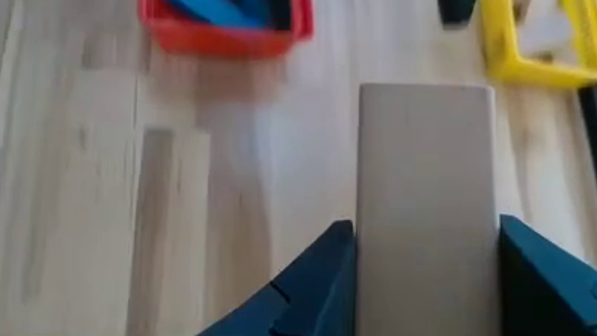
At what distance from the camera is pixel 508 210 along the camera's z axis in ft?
1.340

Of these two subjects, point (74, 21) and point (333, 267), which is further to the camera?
point (74, 21)

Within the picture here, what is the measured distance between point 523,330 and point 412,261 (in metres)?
0.026

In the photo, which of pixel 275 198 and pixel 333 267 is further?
pixel 275 198

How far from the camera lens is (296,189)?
0.370 m

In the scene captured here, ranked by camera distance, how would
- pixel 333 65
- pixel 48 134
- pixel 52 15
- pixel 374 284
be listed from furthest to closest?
pixel 333 65 > pixel 52 15 > pixel 48 134 > pixel 374 284

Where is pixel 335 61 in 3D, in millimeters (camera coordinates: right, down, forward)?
(32, -90, 411)

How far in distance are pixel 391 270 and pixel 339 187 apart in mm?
281

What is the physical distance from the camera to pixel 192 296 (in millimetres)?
331

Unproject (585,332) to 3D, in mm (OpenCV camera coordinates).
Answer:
(36, 21, 57)

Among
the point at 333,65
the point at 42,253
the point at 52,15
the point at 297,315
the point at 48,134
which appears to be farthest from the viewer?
the point at 333,65

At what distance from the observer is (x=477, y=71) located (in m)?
0.445

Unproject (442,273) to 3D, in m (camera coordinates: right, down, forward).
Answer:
(0.029, 0.021, 0.096)

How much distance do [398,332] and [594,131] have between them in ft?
1.494

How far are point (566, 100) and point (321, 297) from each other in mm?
483

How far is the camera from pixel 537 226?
0.410m

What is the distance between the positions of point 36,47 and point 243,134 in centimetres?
14.7

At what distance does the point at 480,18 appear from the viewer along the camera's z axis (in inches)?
18.32

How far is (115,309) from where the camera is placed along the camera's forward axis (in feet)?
1.047

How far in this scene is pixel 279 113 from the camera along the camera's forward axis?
0.384 metres

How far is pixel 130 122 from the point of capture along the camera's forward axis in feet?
1.168

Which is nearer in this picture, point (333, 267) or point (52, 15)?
point (333, 267)

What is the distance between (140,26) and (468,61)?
284mm
